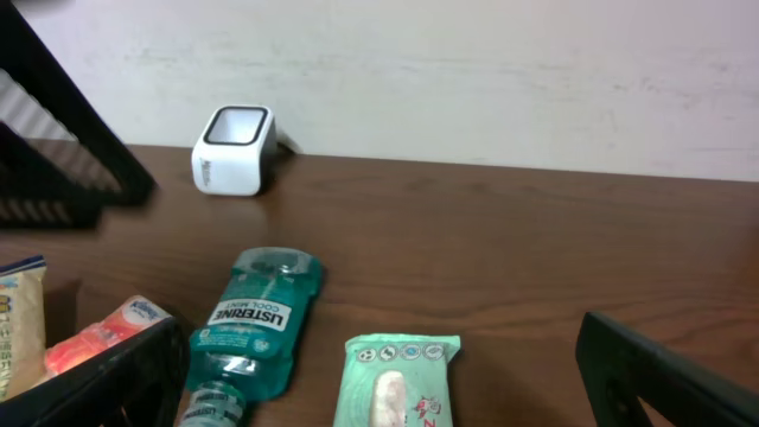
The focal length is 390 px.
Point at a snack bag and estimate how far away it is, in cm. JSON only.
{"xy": [394, 387], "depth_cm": 23.1}
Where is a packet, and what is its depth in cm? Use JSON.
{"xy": [21, 310], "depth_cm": 27.4}
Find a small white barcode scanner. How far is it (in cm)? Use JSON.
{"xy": [235, 146], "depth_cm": 47.8}
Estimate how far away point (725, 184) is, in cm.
56.3
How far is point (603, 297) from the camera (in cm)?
35.0
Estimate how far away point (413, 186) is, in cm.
53.4
